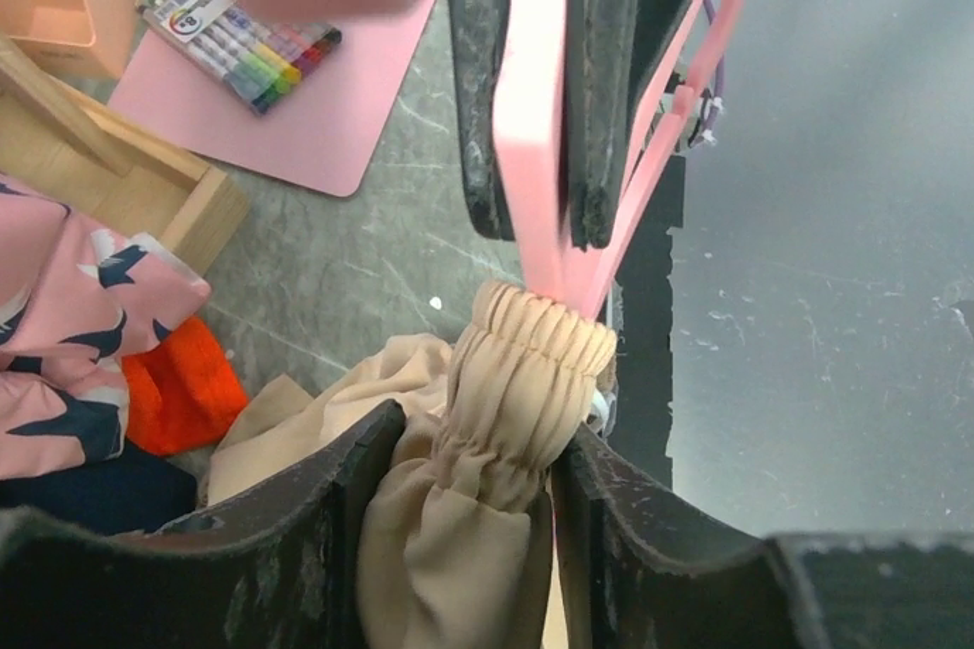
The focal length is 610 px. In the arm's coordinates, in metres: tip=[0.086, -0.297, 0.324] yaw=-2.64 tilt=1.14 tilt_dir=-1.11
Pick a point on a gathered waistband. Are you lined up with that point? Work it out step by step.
Gathered waistband: at (529, 369)
Where the gripper would land if lowered straight down: (479, 414)
Error right in the image ≈ 0.006 m
Error up in the image ≈ 0.001 m
Image right, in the arm's axes = (cos(yaw), sin(yaw)) = (cos(-2.64), sin(-2.64)) = (-0.877, -0.481)
Image up, in the arm's axes = (-sin(yaw), cos(yaw)) = (0.481, -0.877)
Move = error right × image right + error up × image up = 0.006 × (-0.877, -0.481) + 0.001 × (0.481, -0.877) = (-0.005, -0.004) m
New position = tip + move = (0.086, -0.297) + (-0.005, -0.004) = (0.081, -0.301) m
Length of the move = √((-0.005)² + (-0.004)²) = 0.006 m
Lined up (within 0.02 m)? 0.006 < 0.02, so yes
